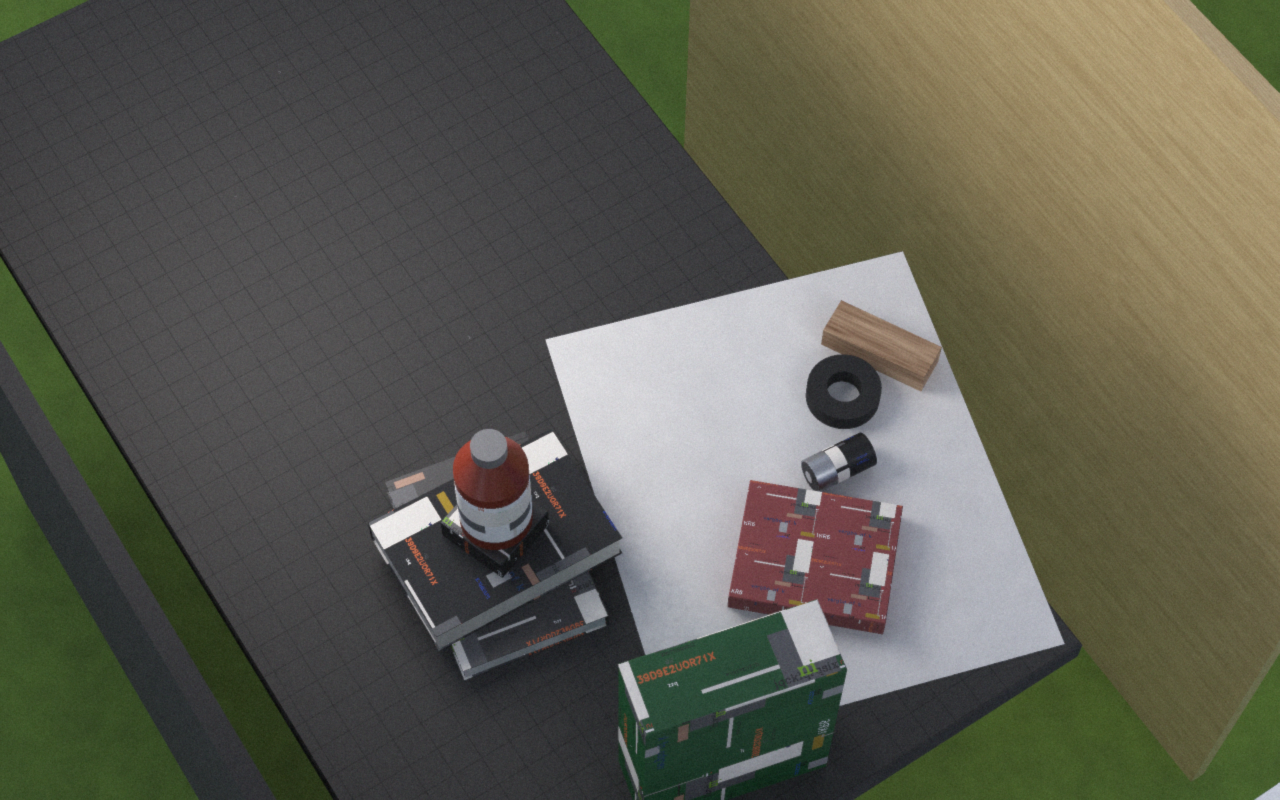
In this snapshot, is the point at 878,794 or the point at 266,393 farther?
the point at 878,794

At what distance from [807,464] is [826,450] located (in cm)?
2.3

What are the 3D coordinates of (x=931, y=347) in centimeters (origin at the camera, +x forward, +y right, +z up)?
(214.5, 26.9, 4.9)

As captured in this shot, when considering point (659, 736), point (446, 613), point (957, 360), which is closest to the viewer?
point (659, 736)

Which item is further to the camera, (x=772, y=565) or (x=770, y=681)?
(x=772, y=565)

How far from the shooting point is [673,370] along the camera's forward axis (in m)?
2.16

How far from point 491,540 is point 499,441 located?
0.388 feet

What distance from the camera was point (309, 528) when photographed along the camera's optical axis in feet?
6.83

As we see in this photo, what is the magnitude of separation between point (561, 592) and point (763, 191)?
4.025 feet

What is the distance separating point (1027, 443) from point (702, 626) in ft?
2.90

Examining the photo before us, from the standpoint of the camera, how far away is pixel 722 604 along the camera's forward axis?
2047 millimetres

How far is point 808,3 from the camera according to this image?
8.956ft

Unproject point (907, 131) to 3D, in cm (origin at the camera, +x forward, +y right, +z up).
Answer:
(266.8, 30.7, 30.9)

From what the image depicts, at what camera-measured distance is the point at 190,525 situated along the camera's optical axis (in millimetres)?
2082

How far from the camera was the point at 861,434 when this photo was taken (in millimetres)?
2097

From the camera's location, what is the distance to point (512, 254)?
2225 millimetres

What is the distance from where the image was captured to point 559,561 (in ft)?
6.59
